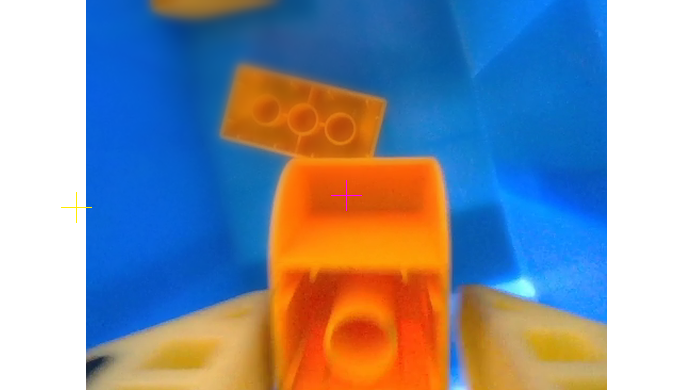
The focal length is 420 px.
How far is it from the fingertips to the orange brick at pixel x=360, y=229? roughly 0.019 metres
